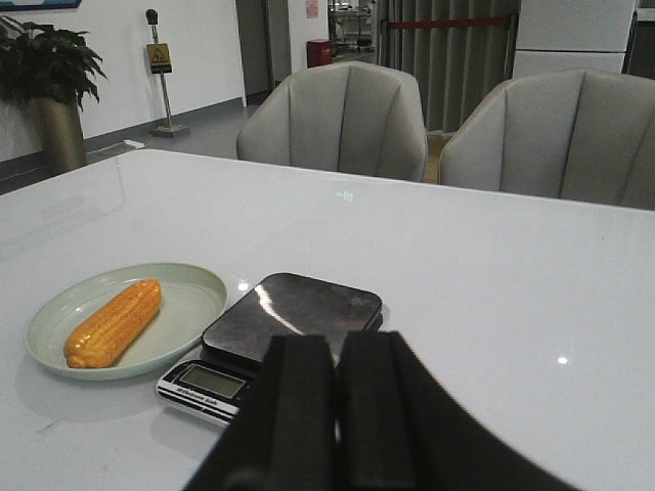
**Question:** From end to end, how long is the corn?
**Answer:** 4.9 inches

**Question:** will need to grip the corn, how wide is it
**Answer:** 1.7 inches

**Question:** How long would a straight line from the plate at (194, 294) to the scale at (208, 384) be?
**Answer:** 7.0 inches

**Question:** Which object, the plate or the corn, has more distance to the camera?
**Answer:** the plate

**Question:** Tell me how far into the scene the scale at (208, 384) sits, measured from the camera.
**Answer:** 16.8 inches

